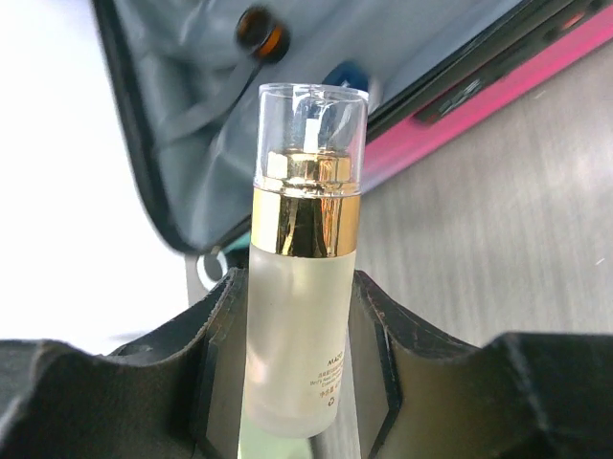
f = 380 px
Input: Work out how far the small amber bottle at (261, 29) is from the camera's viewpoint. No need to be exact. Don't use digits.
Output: Three hundred forty-one millimetres.
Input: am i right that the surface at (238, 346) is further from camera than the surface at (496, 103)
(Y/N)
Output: N.
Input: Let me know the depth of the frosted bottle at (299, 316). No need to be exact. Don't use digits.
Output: One hundred seventeen millimetres.
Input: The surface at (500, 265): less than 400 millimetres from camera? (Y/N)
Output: Y.
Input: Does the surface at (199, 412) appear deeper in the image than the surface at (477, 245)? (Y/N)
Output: N.
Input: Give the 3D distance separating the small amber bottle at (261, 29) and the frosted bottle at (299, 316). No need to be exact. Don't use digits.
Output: Three hundred eleven millimetres.
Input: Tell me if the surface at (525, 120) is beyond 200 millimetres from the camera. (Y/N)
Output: Y.
